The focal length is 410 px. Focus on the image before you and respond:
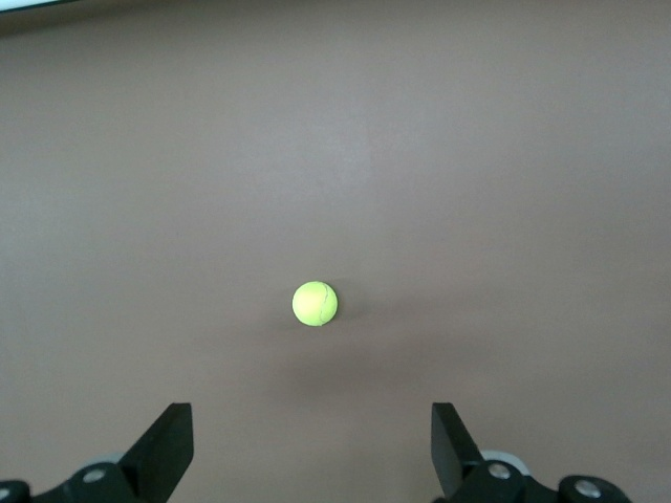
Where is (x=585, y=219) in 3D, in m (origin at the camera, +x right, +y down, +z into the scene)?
(0.373, -0.055, 0.610)

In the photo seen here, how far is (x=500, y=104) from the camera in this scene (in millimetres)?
598

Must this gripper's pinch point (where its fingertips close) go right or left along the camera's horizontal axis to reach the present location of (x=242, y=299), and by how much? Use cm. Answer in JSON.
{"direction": "left", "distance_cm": 14.1}

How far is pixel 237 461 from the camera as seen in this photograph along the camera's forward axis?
2.183 ft

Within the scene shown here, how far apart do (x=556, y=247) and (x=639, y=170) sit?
165mm

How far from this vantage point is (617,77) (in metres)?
0.589

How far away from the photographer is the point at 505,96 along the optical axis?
1.958ft

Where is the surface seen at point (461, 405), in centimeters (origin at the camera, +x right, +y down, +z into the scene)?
(19.6, 23.7, 64.3)

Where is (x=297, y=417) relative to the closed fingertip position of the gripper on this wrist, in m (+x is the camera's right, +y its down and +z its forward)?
(-0.057, 0.199, 0.491)

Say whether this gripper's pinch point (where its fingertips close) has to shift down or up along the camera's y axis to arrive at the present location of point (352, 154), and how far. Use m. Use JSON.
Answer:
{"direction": "up", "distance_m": 0.215}

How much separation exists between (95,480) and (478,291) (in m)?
0.593

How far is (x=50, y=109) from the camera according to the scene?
61.9 cm

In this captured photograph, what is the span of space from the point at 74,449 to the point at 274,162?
57.9 centimetres

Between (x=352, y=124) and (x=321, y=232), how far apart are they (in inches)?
6.64

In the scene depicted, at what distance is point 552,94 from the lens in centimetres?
59.4

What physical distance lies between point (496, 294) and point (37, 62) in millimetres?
785

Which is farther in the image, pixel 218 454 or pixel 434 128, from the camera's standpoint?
pixel 218 454

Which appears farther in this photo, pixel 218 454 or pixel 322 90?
pixel 218 454

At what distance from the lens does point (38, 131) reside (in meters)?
0.623

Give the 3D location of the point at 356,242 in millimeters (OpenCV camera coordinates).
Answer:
(28, -21, 625)

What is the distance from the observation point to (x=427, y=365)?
63.9 centimetres

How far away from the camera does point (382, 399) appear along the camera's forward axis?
0.647 metres

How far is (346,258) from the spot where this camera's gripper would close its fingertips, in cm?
46.8

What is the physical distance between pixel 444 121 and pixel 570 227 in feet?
0.826
